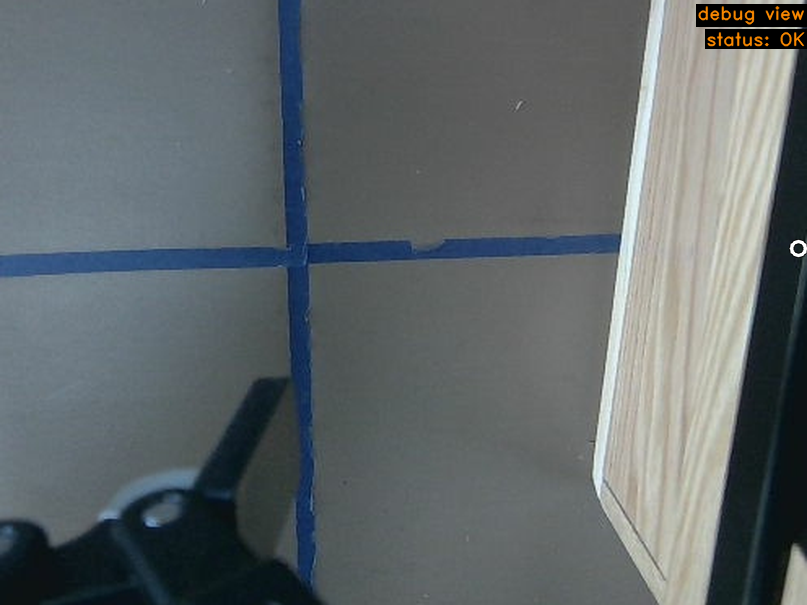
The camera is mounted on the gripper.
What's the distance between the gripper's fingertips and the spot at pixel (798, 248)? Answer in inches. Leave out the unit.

2.7

